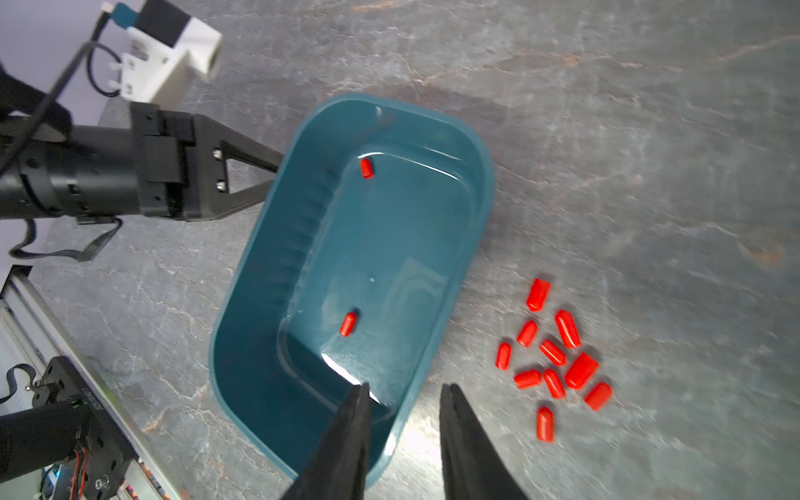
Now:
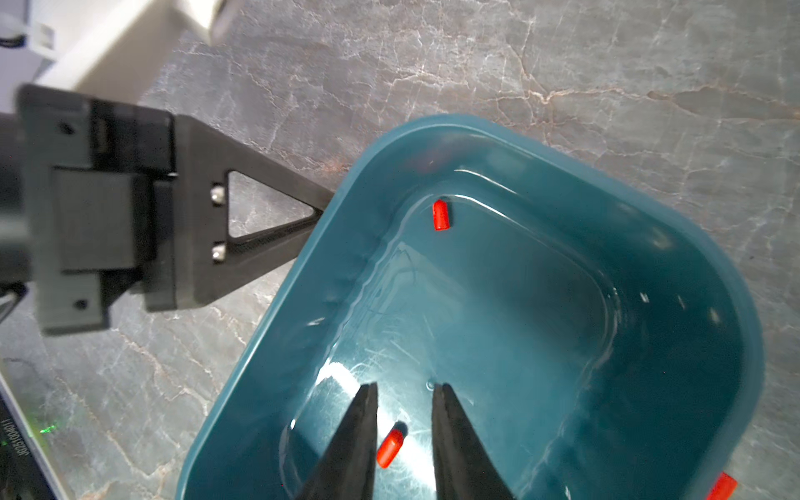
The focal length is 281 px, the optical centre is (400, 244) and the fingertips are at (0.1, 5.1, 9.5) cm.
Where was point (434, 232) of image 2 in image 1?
[363, 179]
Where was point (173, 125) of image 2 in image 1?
[192, 118]
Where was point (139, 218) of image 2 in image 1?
[180, 161]
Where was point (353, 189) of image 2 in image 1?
[296, 147]
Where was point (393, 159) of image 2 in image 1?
[319, 129]
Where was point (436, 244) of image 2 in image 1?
[365, 186]
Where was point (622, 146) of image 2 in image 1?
[471, 101]
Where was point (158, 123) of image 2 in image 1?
[185, 118]
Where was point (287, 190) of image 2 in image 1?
[257, 154]
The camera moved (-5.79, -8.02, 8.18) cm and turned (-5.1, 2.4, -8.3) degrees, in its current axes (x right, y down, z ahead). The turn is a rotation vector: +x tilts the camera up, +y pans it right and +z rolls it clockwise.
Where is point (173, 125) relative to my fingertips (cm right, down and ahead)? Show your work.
Same point in image 1: (192, 118)
Lens distortion: small, but non-square pixels can throw off triangulation
Estimated depth ≈ 9.5 cm
Right of the camera ≈ -7.8 cm
Down from the camera ≈ -3.8 cm
Offset = (right, down, depth) - fingertips = (-7.8, -3.8, 9.5) - (0.1, 5.1, 9.5) = (-7.9, -8.9, 0.0) cm
Between the fingers? no
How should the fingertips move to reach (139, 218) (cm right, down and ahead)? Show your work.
Same point in image 1: (180, 161)
Lens distortion: small
With the camera's turn undone = (180, 161) rotated by (5.1, -2.4, 8.3) degrees = (169, 95)
Parallax in y = 95 - 218 = -123 px
Pixels from centre = 95 - 244 = -149 px
Depth = (focal length * move down - pixels from centre * move ahead) / parallax = (281 * (-8.02) - (-149) * 8.18) / (-123) = (-2253.62 - (-1218.82)) / (-123) = -1034.8 / (-123) = 8.4 cm
Right of the camera = (x - centre x) * depth / focal length = (139 - 400) * 8.4 / 281 = -7.8 cm
Down from the camera = (y - centre y) * depth / focal length = (218 - 244) * 8.4 / 281 = -0.8 cm
Offset = (right, down, depth) - fingertips = (-7.8, -0.8, 8.4) - (0.1, 5.1, 9.5) = (-7.9, -5.9, -1.1) cm
Between the fingers? no
